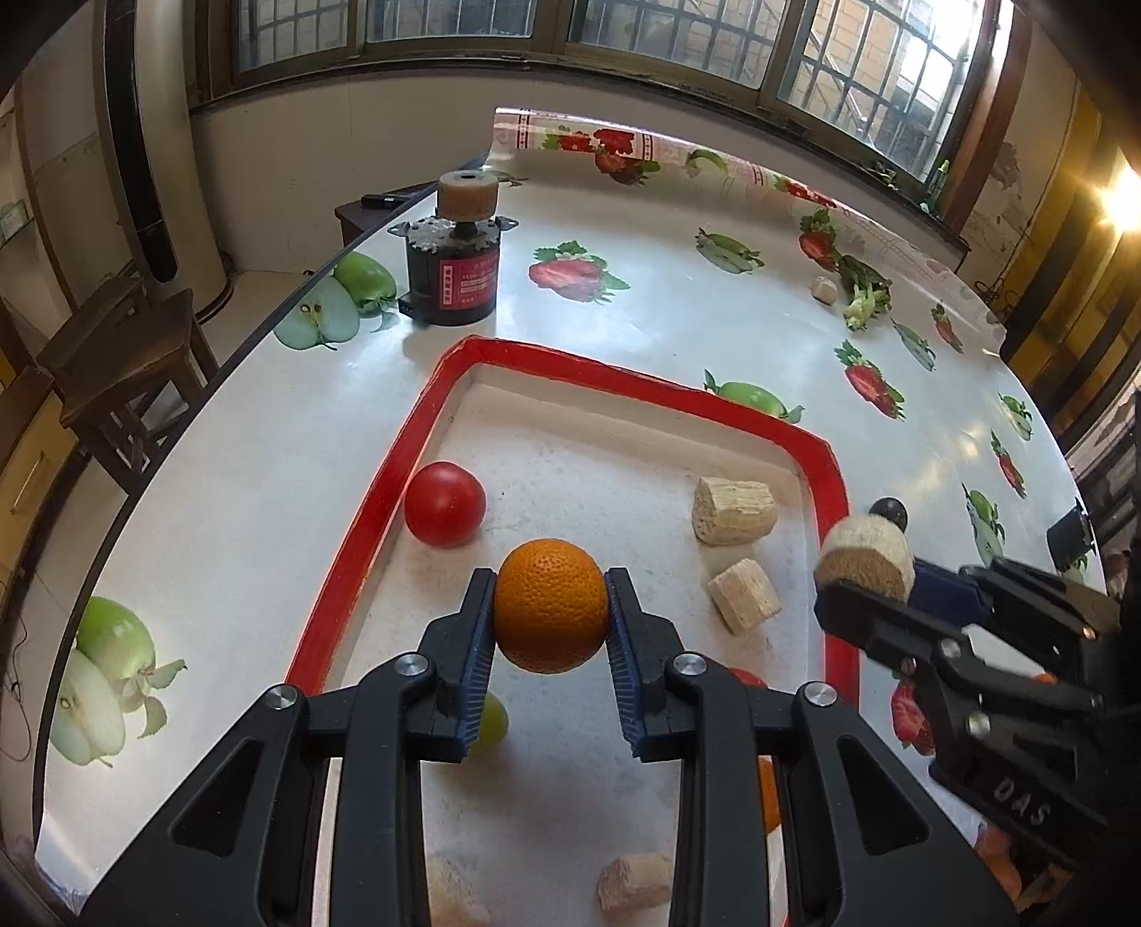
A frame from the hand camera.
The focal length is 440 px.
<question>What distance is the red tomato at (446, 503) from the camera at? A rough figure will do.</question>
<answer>16cm</answer>
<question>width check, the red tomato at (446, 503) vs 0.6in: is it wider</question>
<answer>yes</answer>
